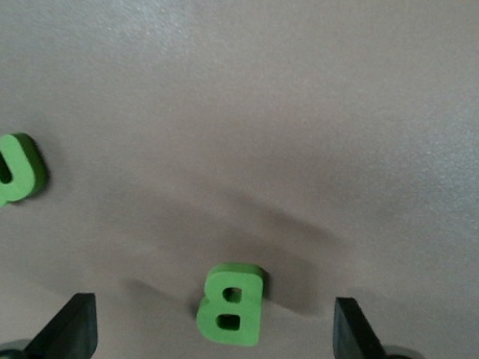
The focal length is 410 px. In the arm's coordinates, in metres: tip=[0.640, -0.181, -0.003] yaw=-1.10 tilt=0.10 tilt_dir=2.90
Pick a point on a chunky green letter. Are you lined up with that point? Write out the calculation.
Chunky green letter: at (230, 310)
Where the gripper would land: (215, 316)
Offset right in the image ≈ 0.006 m
Offset up in the image ≈ 0.006 m
Image right, in the arm's axes = (cos(yaw), sin(yaw)) = (cos(-1.10), sin(-1.10)) = (0.454, -0.891)
Image up, in the arm's axes = (-sin(yaw), cos(yaw)) = (0.891, 0.454)
Move = offset right × image right + offset up × image up = 0.006 × (0.454, -0.891) + 0.006 × (0.891, 0.454) = (0.008, -0.003) m
Target = tip + move = (0.640, -0.181) + (0.008, -0.003) = (0.648, -0.184) m
Distance to move = √(0.008² + (-0.003)²) = 0.009 m
Lined up (within 0.02 m)? 0.009 < 0.02, so yes
